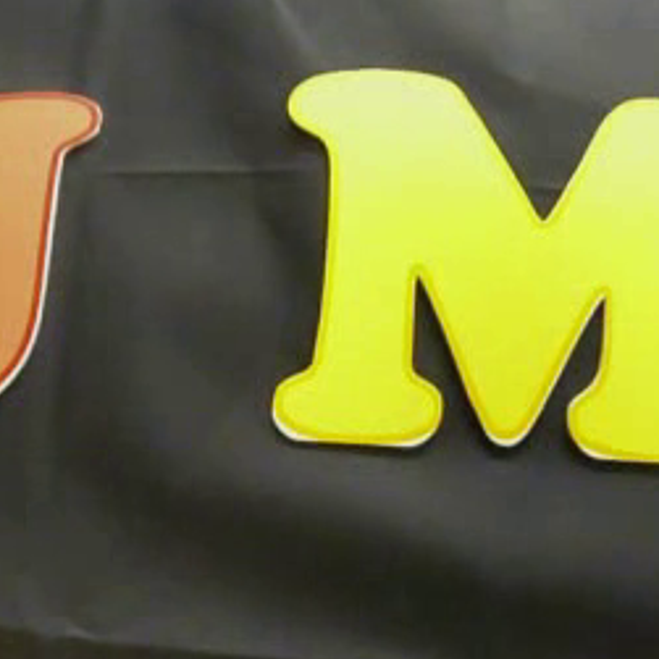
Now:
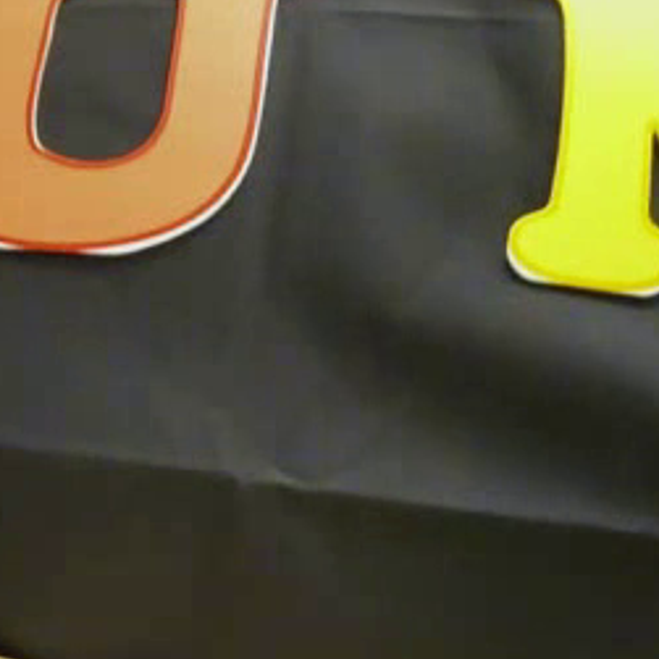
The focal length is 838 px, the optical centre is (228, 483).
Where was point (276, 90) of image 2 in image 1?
[60, 261]
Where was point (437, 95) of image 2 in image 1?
[209, 256]
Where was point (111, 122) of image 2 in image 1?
out of view
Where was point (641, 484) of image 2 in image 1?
[411, 622]
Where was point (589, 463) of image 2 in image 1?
[358, 606]
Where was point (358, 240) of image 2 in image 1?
[133, 407]
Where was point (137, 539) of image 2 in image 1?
out of view
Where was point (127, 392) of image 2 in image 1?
out of view
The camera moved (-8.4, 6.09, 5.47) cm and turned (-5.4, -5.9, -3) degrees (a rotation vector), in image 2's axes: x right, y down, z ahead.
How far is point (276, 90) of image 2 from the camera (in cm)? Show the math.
Same point in image 1: (60, 261)
Lens distortion: too large to triangulate
Depth by eye ~ 50.8 cm
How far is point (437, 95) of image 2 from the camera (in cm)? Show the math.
Same point in image 1: (209, 256)
Lens distortion: too large to triangulate
Depth by eye ~ 48.5 cm
